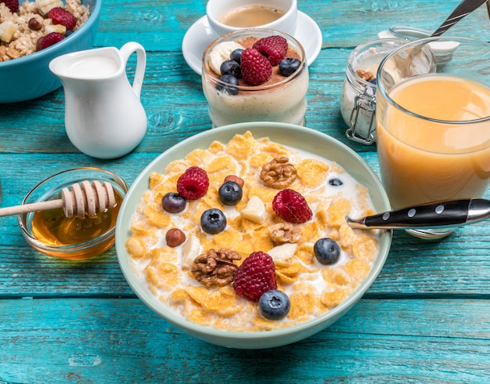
[request] Tell me the distance from the camera to the white saucer seen at (207, 36). Round it.
[reply] The white saucer seen at (207, 36) sits about 28 in away.
[request] Pixel (152, 273) and the dessert glass with cream seen at (260, 96): which of them is farther from the lens?
[reply] The dessert glass with cream seen at (260, 96) is the farther one.
[request] Find the distance between the white ceramic milk jug seen at (102, 99) and the camera. Round it.
[reply] It's about 24 in away.
[request] What distance separates the glass bowl of honey seen at (74, 227) from the camera? Round it.
[reply] I'd say 23 in.
[request] depth from camera for pixel (239, 132)
Round it.
[reply] The camera is 23 in from pixel (239, 132).
[request] please estimate depth for the white cereal bowl seen at (285, 139)
Round it.
[reply] 23 in or so.
